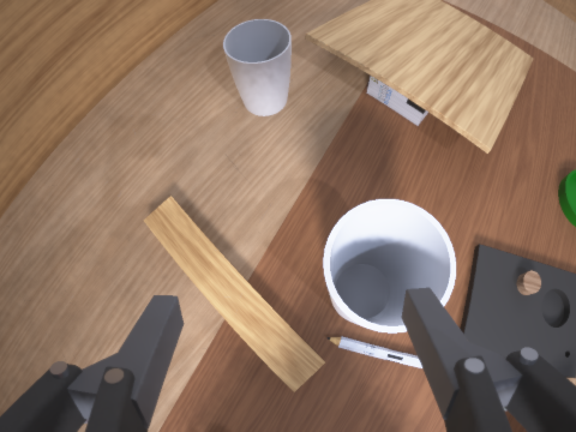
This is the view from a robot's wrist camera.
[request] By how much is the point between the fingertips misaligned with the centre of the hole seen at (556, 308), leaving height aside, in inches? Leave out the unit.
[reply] 8.2
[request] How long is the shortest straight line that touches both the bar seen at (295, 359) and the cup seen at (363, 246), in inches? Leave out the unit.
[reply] 1.2
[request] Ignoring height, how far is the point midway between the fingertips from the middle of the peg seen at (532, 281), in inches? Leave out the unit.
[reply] 7.1
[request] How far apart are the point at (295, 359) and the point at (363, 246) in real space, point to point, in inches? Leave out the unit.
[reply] 3.4
